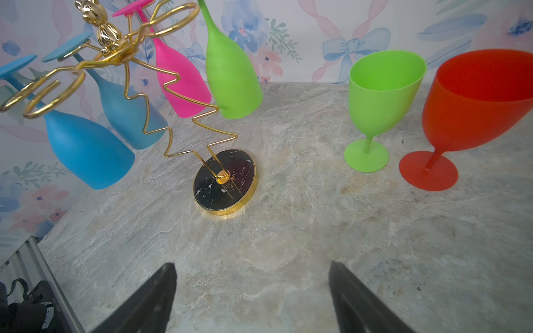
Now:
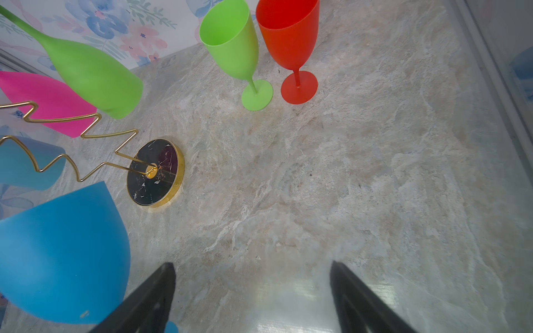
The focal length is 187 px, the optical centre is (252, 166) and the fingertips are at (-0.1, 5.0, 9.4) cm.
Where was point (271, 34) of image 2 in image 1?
[449, 99]
